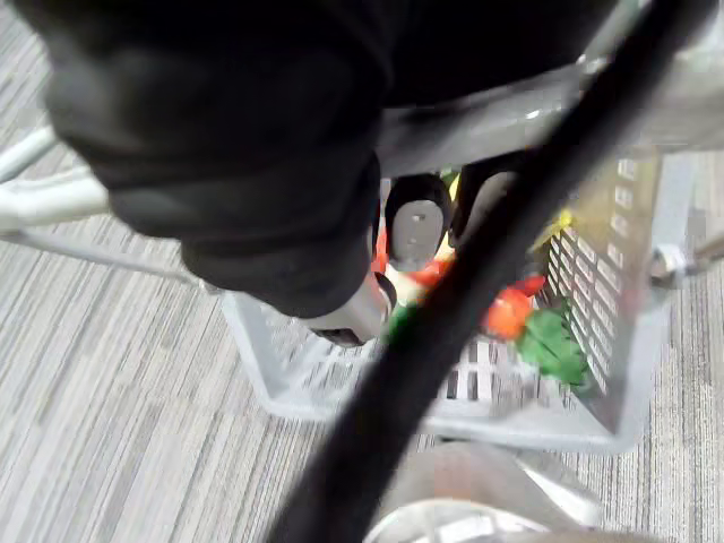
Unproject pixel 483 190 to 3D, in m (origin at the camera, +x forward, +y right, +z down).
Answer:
(0.096, 0.037, -0.027)

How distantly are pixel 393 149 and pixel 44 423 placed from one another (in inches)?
33.56

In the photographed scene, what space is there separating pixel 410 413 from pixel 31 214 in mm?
148

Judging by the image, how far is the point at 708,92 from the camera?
0.07 metres

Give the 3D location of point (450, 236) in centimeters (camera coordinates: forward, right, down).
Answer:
(11.5, 3.3, -1.6)

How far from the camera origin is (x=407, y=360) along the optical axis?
0.06 m

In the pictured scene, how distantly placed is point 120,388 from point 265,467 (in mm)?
321

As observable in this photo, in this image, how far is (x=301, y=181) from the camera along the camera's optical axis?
0.06m

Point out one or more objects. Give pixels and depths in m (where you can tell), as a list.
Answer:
- basket handle (46, 198): 0.117 m
- crinkled green leaf (554, 344)

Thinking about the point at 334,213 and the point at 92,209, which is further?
the point at 92,209

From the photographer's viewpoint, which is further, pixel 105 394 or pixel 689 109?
pixel 105 394

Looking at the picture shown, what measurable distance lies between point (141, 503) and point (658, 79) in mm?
749

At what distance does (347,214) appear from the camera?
0.221 feet

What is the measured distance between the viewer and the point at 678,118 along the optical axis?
0.07 metres

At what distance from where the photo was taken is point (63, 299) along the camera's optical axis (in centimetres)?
71.9

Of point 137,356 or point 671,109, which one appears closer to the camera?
point 671,109

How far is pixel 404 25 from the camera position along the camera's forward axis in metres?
0.06

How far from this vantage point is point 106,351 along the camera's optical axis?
665mm
